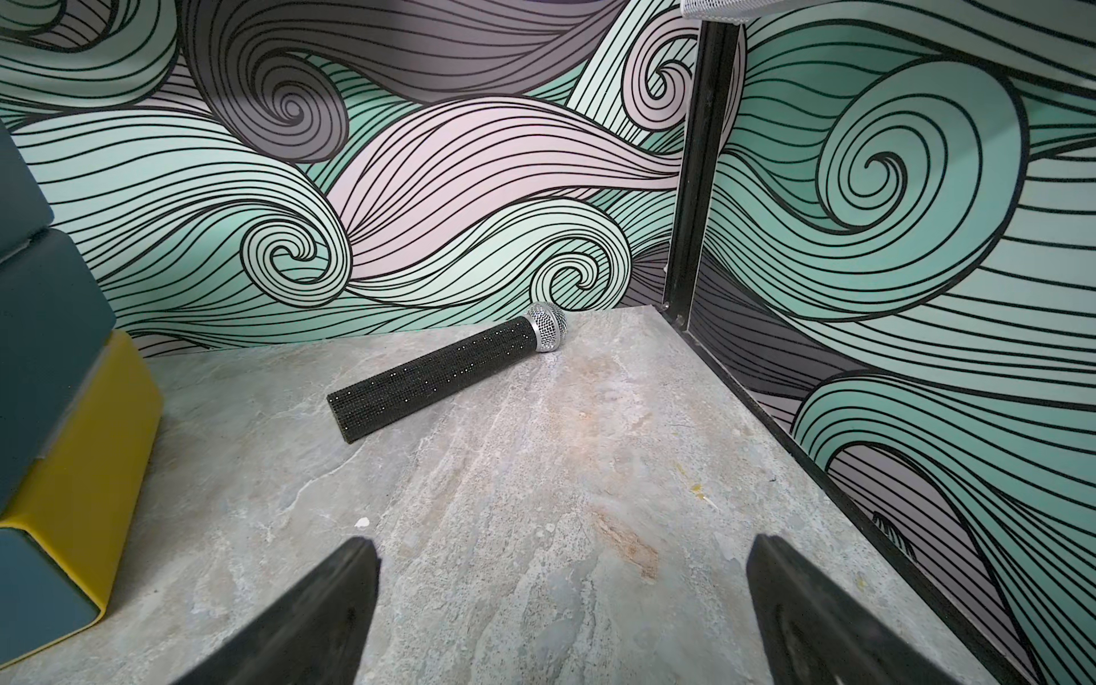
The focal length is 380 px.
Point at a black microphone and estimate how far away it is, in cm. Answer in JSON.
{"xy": [390, 395], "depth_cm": 31.2}
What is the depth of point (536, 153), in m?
0.447
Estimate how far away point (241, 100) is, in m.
0.371
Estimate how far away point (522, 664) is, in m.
0.180
